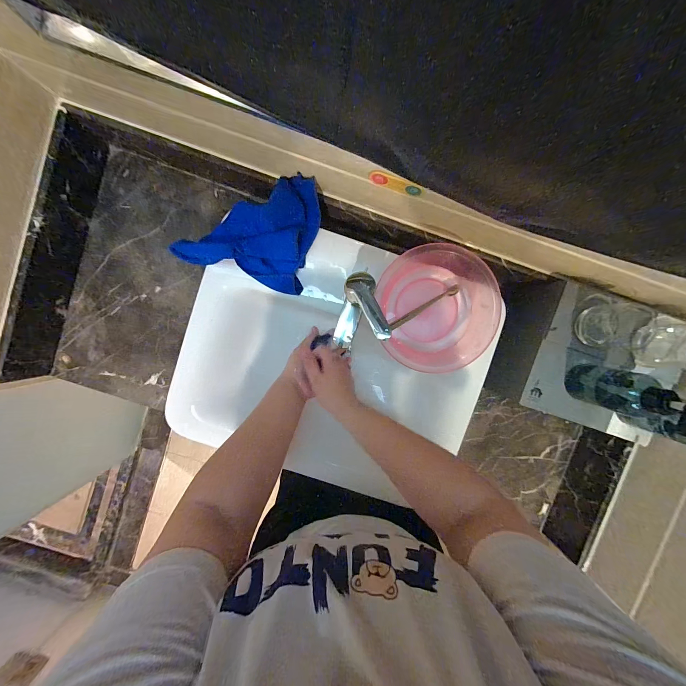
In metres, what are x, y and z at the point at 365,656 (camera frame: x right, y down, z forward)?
(0.015, 0.206, 0.190)

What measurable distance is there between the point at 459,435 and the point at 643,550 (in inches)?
14.55

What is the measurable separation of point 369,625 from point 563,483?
68.3 centimetres

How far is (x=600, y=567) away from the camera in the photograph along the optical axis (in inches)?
22.34

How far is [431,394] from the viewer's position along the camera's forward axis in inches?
23.26

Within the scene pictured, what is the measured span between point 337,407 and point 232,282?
0.960 feet

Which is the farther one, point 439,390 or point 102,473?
point 102,473

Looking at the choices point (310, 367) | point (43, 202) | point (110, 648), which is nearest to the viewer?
point (110, 648)

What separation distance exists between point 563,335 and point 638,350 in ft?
0.442

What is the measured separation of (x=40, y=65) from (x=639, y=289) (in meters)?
1.107

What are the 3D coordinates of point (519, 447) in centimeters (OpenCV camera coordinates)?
(40.9, 24.2, 67.0)

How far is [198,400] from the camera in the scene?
0.558 metres

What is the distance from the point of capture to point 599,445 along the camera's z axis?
2.037 ft

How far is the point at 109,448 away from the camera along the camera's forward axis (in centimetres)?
132.2

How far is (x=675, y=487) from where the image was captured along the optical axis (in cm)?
49.6

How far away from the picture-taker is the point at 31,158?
0.497 meters

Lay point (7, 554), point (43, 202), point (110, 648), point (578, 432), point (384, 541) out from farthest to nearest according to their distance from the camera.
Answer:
point (7, 554)
point (578, 432)
point (43, 202)
point (384, 541)
point (110, 648)

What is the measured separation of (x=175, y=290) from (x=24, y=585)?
1.566m

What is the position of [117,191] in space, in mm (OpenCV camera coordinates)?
(-470, -315, 604)

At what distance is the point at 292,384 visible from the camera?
0.487m

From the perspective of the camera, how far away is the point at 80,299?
24.61 inches

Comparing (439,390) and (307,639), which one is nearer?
(307,639)

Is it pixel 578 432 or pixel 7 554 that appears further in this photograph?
pixel 7 554
